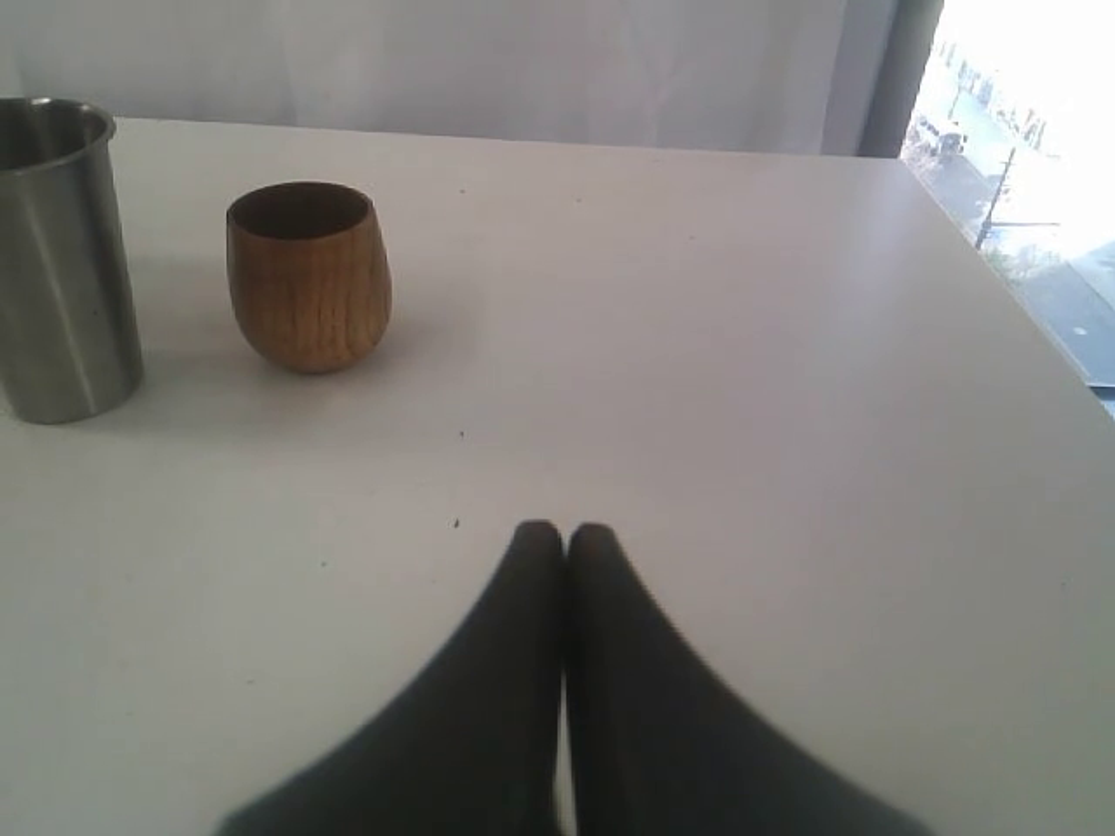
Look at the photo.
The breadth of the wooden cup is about 8.0 centimeters.
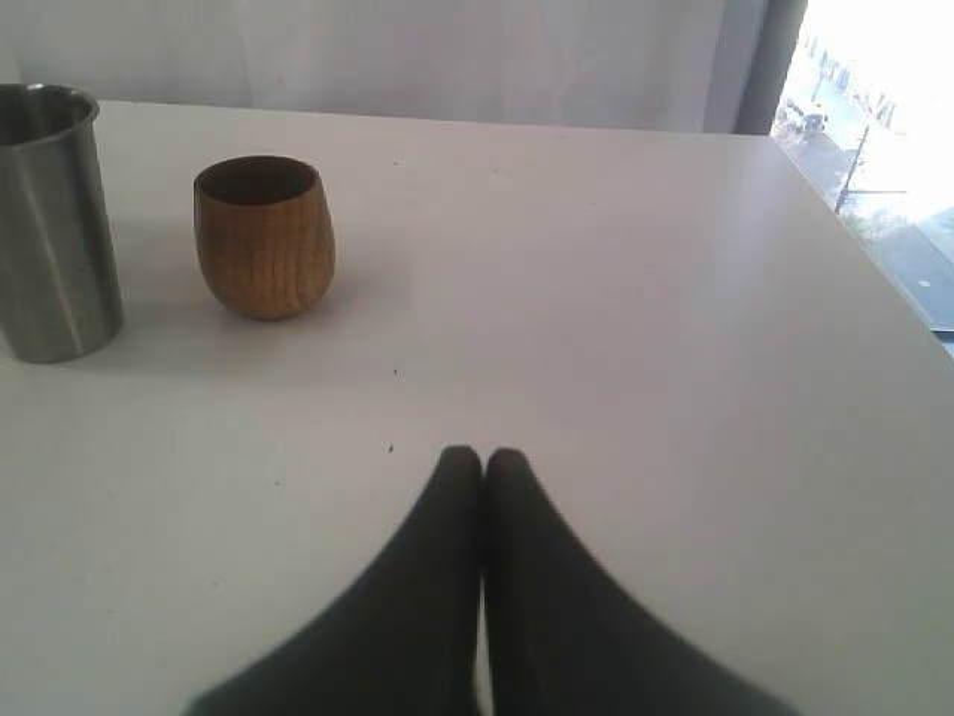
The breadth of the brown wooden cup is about 7.9 centimeters.
